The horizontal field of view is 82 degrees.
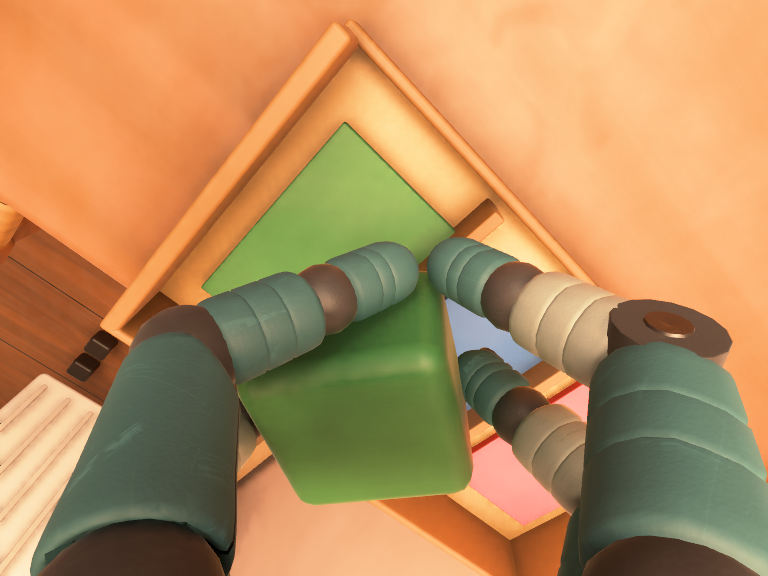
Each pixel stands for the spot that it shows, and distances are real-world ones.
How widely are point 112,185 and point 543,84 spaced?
199 mm

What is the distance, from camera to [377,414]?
0.321 ft

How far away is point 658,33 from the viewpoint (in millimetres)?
170

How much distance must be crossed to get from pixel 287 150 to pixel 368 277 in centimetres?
11.5

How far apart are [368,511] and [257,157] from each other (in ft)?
2.601

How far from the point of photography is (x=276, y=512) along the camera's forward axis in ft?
3.526

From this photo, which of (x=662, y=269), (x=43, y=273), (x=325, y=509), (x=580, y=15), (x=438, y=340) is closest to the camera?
(x=438, y=340)

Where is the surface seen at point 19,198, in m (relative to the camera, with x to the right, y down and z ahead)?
(-0.177, -0.044, 0.214)

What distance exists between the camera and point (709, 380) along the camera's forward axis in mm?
60

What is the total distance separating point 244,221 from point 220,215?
11 mm

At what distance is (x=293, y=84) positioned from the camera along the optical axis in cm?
14.3

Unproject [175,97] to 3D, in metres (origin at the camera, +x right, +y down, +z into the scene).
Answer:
(-0.090, -0.082, 0.189)

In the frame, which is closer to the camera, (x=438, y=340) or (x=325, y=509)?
(x=438, y=340)

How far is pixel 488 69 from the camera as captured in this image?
0.178 meters

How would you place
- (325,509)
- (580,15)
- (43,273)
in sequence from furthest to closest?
(43,273) → (325,509) → (580,15)

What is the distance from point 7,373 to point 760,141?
5.681 feet

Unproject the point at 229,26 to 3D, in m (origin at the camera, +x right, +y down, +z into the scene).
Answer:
(-0.062, -0.104, 0.175)

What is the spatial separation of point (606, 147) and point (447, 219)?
0.244 feet

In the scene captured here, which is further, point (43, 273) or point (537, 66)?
point (43, 273)

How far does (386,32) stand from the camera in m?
0.174

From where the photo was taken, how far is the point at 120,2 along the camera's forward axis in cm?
17.3

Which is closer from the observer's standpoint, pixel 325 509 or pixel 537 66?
pixel 537 66

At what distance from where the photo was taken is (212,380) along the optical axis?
66 millimetres
